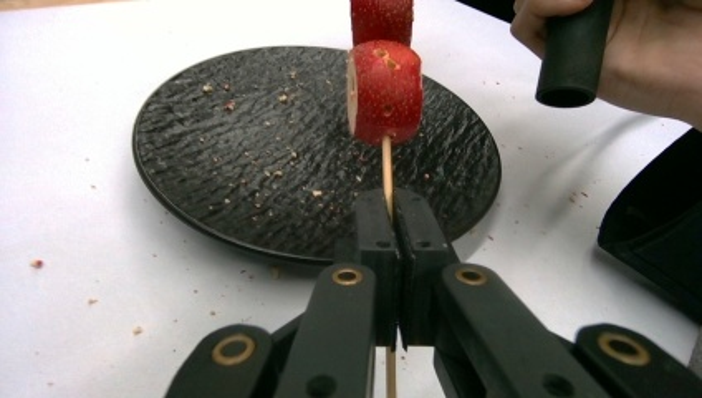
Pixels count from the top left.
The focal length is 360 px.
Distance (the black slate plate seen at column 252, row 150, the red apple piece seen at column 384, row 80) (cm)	11.6
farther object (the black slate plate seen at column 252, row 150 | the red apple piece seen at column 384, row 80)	black slate plate
